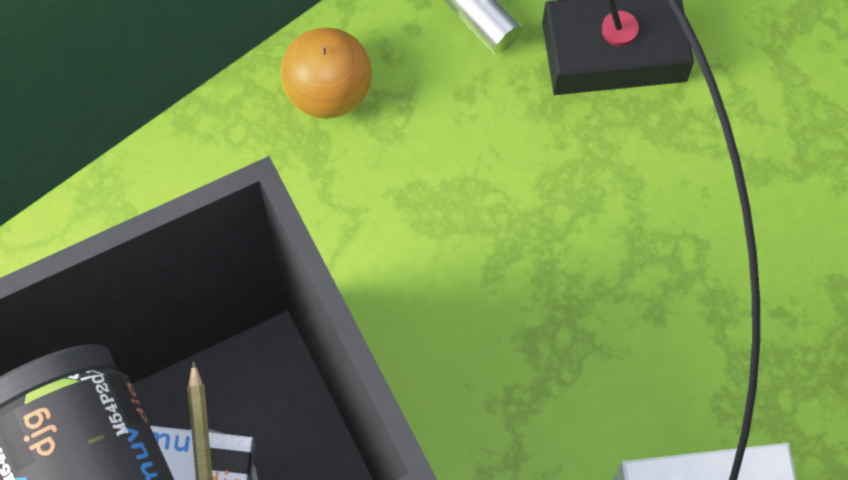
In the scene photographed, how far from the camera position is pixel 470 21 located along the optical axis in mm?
1138

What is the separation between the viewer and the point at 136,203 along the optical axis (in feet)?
3.63

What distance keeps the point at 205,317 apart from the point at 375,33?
0.26m

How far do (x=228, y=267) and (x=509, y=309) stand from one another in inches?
8.32

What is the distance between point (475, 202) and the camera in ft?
3.64

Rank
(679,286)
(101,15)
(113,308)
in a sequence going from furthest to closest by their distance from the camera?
1. (101,15)
2. (679,286)
3. (113,308)

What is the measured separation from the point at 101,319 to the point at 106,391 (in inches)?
4.04

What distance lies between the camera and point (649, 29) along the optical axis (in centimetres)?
111.9

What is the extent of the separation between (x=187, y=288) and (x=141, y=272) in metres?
0.06

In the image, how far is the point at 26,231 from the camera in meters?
1.10

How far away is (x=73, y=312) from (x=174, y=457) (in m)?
0.10

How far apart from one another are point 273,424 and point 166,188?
183 millimetres

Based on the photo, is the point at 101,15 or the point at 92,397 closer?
the point at 92,397

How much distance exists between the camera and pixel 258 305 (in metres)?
1.04

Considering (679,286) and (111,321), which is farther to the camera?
(679,286)

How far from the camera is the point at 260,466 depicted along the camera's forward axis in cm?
103.9

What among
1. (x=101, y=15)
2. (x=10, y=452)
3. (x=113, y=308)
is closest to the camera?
(x=10, y=452)

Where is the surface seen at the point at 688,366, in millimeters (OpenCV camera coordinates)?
(173, 83, 1068)

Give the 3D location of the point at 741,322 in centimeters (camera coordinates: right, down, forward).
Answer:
(20.9, 5.4, 107.9)

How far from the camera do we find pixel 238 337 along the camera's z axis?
3.509 ft

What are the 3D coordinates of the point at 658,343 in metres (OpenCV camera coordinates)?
(0.154, 0.068, 1.074)

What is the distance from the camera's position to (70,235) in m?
1.10
